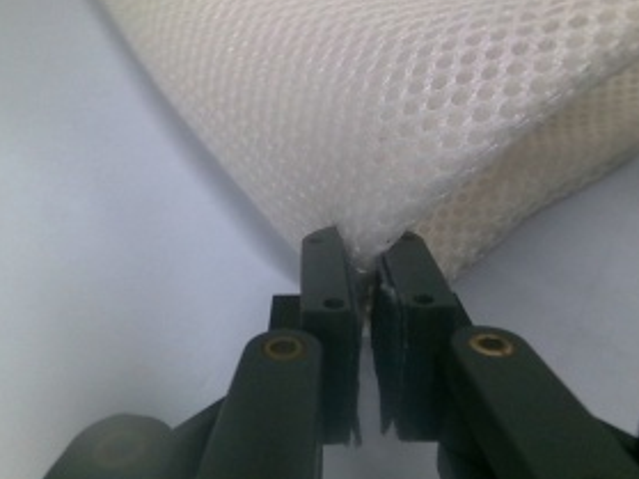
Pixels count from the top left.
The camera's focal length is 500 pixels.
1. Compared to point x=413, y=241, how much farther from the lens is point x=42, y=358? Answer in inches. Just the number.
1.4
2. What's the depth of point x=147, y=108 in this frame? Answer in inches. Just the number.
7.1
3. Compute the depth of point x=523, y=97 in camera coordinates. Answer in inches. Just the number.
3.6
